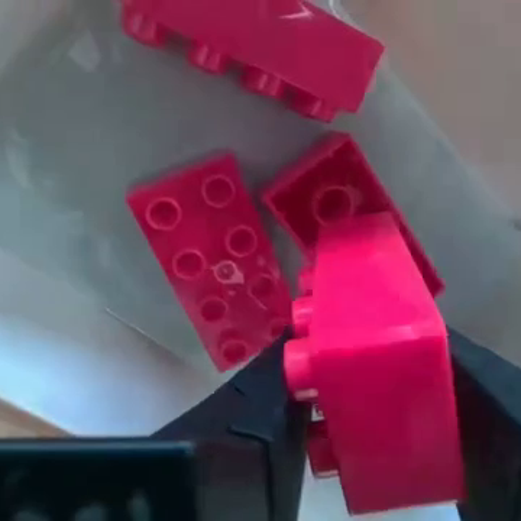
fingertip centering move for the red block at (194, 212): left: 4.8 cm, up: 2.2 cm
forward end effector travel left to the red block at (194, 212): 3.4 cm
